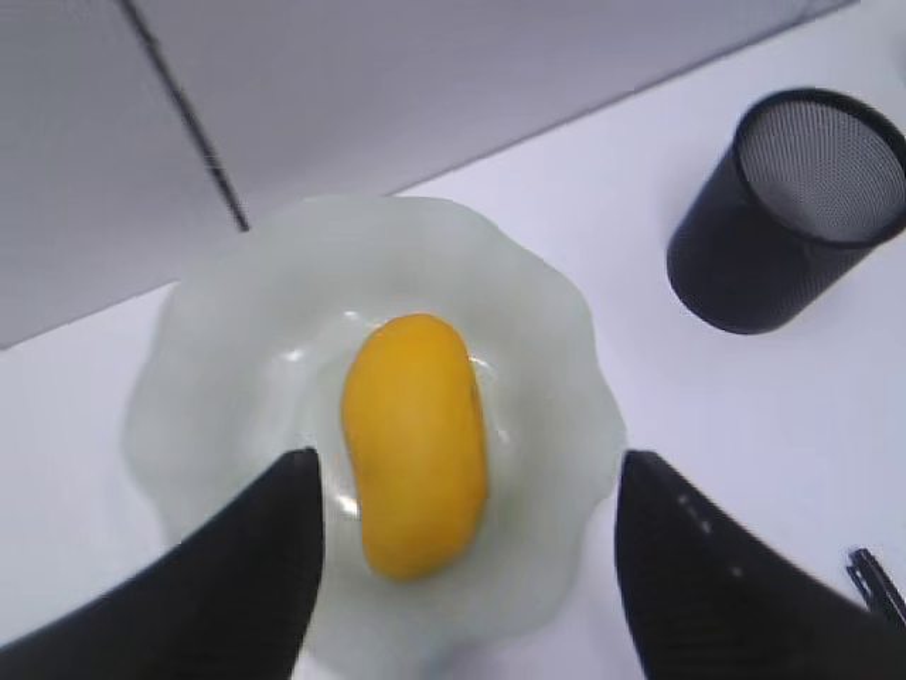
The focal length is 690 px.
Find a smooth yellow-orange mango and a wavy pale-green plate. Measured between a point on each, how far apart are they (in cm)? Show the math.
Smooth yellow-orange mango: at (414, 444), depth ≈ 30.3 cm
Wavy pale-green plate: at (211, 353), depth ≈ 32.3 cm
Gap in the image plane ≈ 10.2 cm
Depth gap = 32.3 − 30.3 = 2.0 cm
Straight-line distance = √(gap in the image plane² + depth gap²) = √(10.2² + 2.0²) = 10.4 cm
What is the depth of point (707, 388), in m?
0.37
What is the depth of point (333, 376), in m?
0.36
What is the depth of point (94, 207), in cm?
30.8
